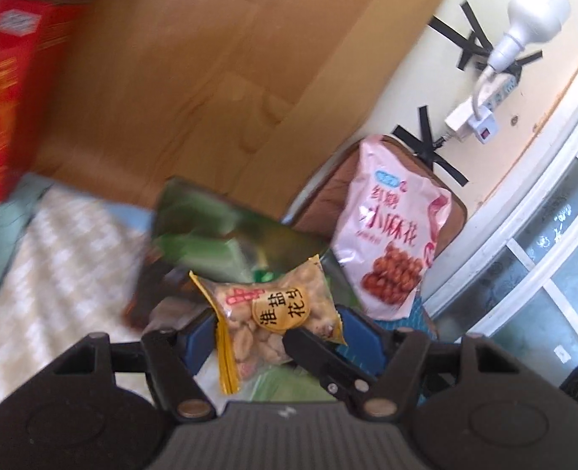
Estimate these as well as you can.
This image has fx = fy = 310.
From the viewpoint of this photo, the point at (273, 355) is 15.1 cm away.
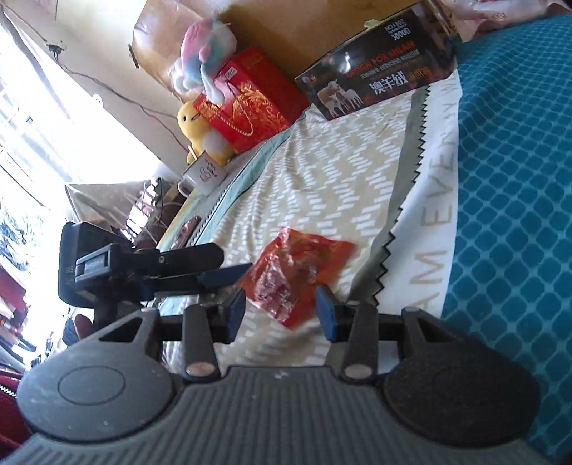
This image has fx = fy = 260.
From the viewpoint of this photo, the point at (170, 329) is 8.3 cm away.
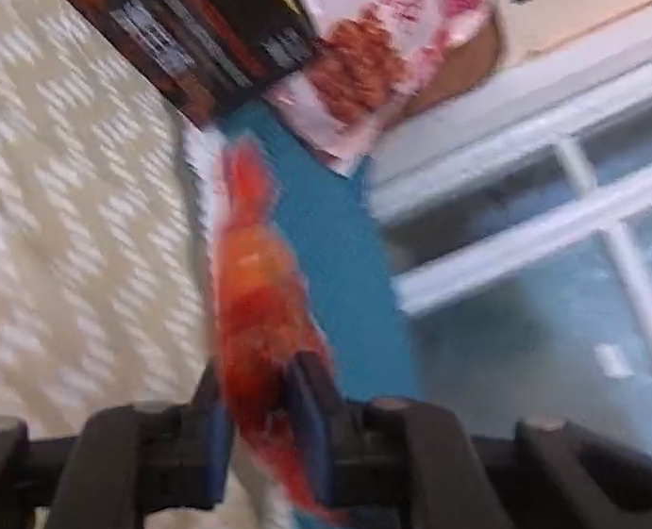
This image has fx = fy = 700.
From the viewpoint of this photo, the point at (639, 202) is 69.7 cm away.
